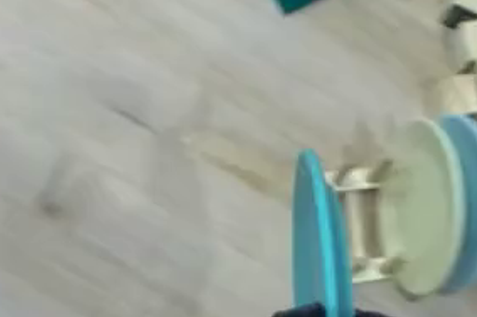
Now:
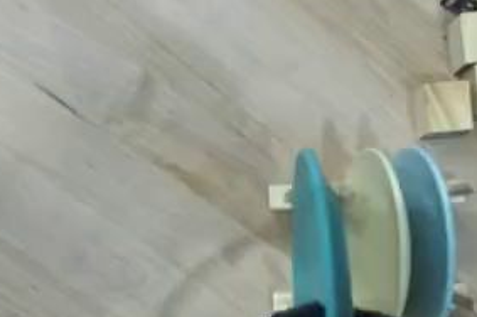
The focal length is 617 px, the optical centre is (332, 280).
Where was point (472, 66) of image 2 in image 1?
[476, 62]
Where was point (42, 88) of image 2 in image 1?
[117, 109]
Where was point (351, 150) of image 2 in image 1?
[380, 142]
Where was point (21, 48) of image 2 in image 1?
[97, 77]
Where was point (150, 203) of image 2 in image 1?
[216, 199]
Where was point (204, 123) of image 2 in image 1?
[257, 129]
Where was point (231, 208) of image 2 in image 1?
[286, 198]
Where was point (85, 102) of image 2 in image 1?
[154, 118]
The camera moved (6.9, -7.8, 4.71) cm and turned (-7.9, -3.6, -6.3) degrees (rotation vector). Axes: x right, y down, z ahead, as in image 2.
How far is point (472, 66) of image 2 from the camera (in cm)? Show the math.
Same point in image 1: (476, 62)
Lens distortion: small
Without the rotation = (476, 62) rotated by (7.9, 3.6, 6.3) degrees = (558, -23)
Disparity in y = -23 − 66 = -89 px
Pixels from centre = -23 − 280 = -303 px
Depth = (focal length × move down − pixels from centre × move ahead) / disparity = (617 × (-7.8) − (-303) × 4.71) / (-89) = (-4812.6 − (-1427.13)) / (-89) = -3385.47 / (-89) = 38.0 cm
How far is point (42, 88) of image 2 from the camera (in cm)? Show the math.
Same point in image 1: (117, 109)
Lens distortion: small
Without the rotation = (117, 109) rotated by (7.9, 3.6, 6.3) degrees = (175, -4)
Disparity in x = 175 − 42 = 133 px
Pixels from centre = 175 − 332 = -157 px
Depth = (focal length × move right − pixels from centre × move ahead) / disparity = (617 × 6.9 − (-157) × 4.71) / 133 = (4257.3 − (-739.47)) / 133 = 4996.77 / 133 = 37.6 cm
